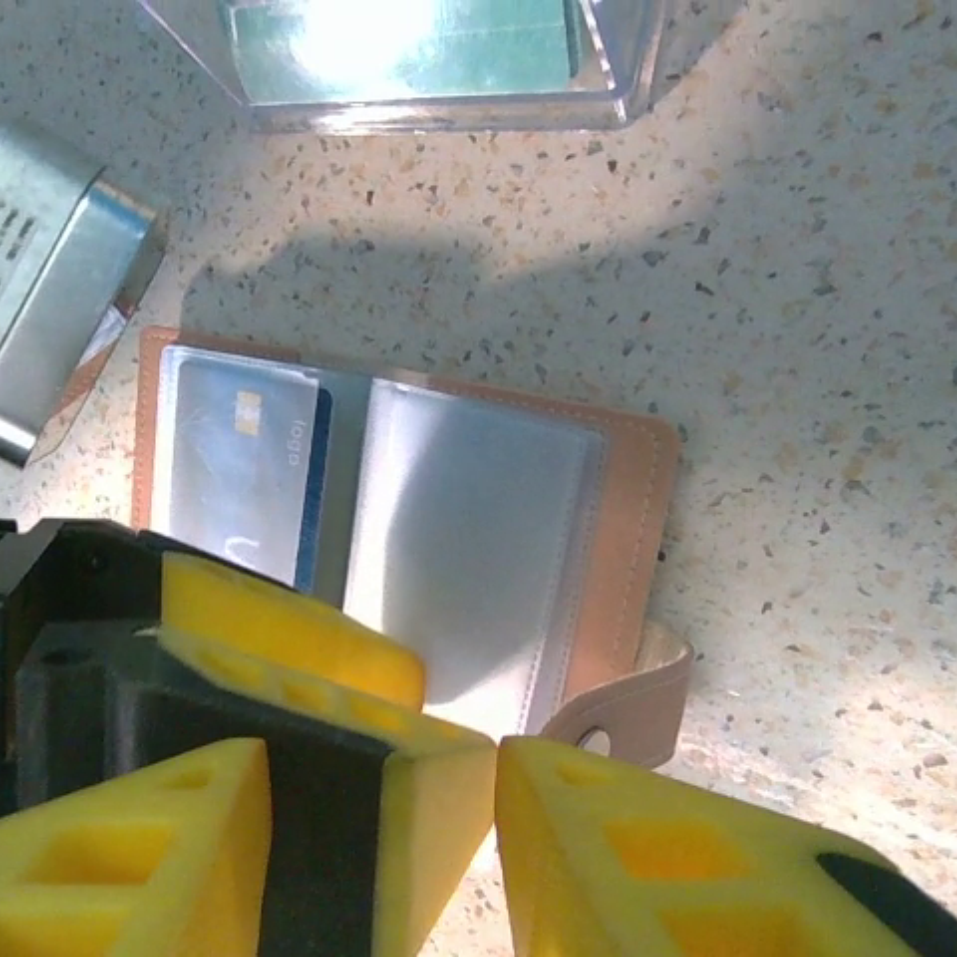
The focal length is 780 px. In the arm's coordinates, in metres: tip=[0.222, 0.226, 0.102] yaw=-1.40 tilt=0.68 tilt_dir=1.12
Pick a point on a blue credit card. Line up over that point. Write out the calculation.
Blue credit card: at (244, 463)
Where the gripper would land: (394, 767)
Error right in the image ≈ -0.093 m
Error up in the image ≈ 0.032 m
Image right, in the arm's axes = (cos(yaw), sin(yaw)) = (cos(-1.40), sin(-1.40)) = (0.170, -0.985)
Image up, in the arm's axes = (-sin(yaw), cos(yaw)) = (0.985, 0.170)
Move = error right × image right + error up × image up = -0.093 × (0.170, -0.985) + 0.032 × (0.985, 0.170) = (0.016, 0.097) m
Goal = tip + move = (0.222, 0.226) + (0.016, 0.097) = (0.238, 0.323) m
Length of the move = √(0.016² + 0.097²) = 0.098 m
Lined up already (within 0.02 m)? 0.098 ≥ 0.02, so no
